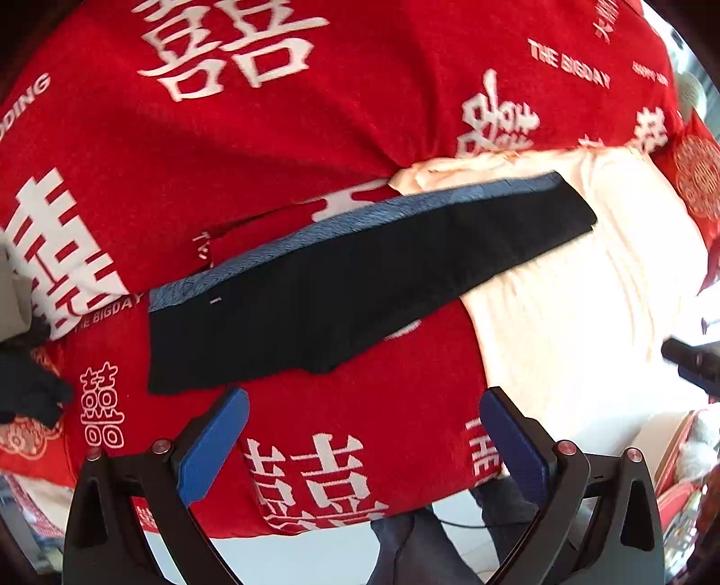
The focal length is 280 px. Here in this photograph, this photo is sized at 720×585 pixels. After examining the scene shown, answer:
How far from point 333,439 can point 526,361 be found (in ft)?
0.957

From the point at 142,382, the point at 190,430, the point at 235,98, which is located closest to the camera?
the point at 190,430

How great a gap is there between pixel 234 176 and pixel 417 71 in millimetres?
302

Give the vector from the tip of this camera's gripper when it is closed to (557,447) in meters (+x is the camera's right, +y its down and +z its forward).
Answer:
(0.062, 0.010, -0.068)

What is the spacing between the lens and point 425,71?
272 mm

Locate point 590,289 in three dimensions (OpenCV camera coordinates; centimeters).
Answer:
(41.0, -2.9, 36.9)

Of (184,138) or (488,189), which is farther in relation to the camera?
(488,189)

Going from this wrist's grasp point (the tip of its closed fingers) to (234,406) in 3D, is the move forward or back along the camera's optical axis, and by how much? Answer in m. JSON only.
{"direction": "back", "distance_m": 0.034}

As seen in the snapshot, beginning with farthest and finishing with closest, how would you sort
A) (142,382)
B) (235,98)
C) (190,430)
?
(142,382), (235,98), (190,430)

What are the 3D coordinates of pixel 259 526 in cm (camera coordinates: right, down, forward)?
(-16.7, 36.5, 32.7)

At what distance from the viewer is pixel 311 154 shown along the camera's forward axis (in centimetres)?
34.3

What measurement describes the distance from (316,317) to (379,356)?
0.099m

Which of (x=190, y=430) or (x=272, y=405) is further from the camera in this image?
(x=272, y=405)

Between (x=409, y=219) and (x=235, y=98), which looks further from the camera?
(x=409, y=219)

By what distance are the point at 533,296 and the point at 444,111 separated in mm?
312

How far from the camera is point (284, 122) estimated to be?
298 millimetres

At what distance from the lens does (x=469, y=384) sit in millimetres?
339

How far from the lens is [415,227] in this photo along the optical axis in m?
0.402

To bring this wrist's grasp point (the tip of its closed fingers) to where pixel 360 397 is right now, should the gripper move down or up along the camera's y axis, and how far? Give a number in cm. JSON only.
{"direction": "down", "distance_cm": 8.3}

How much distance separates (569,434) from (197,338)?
0.618 meters

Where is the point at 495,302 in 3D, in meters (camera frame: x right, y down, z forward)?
(0.193, -0.005, 0.367)

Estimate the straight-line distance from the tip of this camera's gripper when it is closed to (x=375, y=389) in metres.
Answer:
0.229

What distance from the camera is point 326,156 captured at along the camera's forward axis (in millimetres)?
355

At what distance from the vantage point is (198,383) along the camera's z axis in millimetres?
358

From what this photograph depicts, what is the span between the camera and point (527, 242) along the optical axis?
1.241ft

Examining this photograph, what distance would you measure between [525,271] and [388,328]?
0.238 meters

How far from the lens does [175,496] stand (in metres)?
0.045
